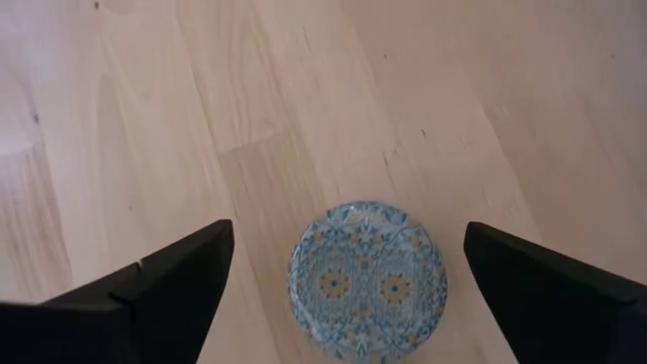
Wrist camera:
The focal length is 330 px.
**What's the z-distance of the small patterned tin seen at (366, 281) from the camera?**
About 114 mm from the camera.

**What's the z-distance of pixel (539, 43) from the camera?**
About 170 mm from the camera.

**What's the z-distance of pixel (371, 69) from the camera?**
About 175 mm from the camera.

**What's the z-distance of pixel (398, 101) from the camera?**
About 172 mm from the camera.

